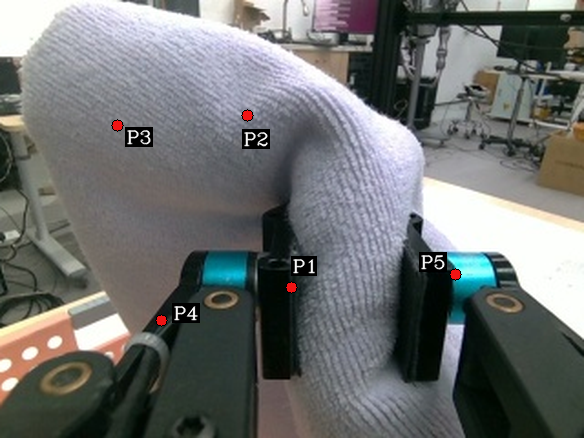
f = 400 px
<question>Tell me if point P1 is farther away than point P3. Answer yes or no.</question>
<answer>no</answer>
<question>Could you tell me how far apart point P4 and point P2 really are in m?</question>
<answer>0.046 metres</answer>
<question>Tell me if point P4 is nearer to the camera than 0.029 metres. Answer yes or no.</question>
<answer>no</answer>
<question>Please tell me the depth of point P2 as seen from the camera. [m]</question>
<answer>0.087 metres</answer>
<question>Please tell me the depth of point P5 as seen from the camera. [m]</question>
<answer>0.079 metres</answer>
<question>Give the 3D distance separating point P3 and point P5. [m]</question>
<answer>0.093 metres</answer>
